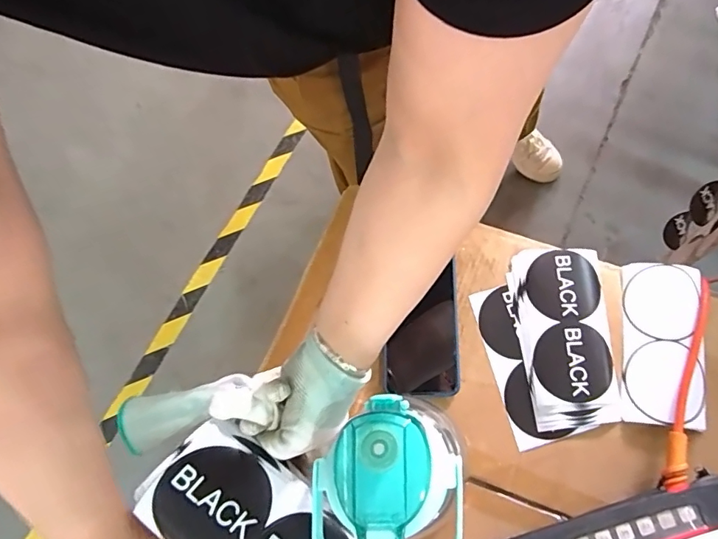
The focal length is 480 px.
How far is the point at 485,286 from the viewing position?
1.667 ft

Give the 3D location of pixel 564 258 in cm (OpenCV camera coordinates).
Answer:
(22.4, -1.2, 49.6)

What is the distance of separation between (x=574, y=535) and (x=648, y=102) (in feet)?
4.218

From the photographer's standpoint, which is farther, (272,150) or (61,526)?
(272,150)

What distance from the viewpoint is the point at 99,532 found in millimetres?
361

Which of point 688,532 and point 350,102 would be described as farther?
point 350,102

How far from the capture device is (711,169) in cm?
109.4

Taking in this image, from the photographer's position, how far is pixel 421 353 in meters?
0.607

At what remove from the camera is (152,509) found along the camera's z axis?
1.215 ft

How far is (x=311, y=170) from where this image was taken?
4.202 feet

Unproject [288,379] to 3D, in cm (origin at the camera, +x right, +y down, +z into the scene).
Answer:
(-5.2, 8.6, 38.5)

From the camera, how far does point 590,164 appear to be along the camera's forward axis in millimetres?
1165

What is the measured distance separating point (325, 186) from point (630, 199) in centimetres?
76.2

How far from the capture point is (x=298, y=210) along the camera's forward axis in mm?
1272

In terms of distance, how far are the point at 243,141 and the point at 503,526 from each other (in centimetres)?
117.5

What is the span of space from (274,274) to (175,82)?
23.67 inches

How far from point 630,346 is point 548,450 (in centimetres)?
13.5

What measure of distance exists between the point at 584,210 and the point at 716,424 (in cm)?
76.4

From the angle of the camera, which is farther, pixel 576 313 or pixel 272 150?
pixel 272 150

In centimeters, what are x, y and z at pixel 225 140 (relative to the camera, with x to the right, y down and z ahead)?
(-33.7, -33.8, 136.0)

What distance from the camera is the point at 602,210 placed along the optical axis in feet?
3.581

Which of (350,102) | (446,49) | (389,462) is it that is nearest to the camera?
(446,49)

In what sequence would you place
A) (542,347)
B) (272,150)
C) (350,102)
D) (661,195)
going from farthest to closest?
(272,150)
(661,195)
(350,102)
(542,347)
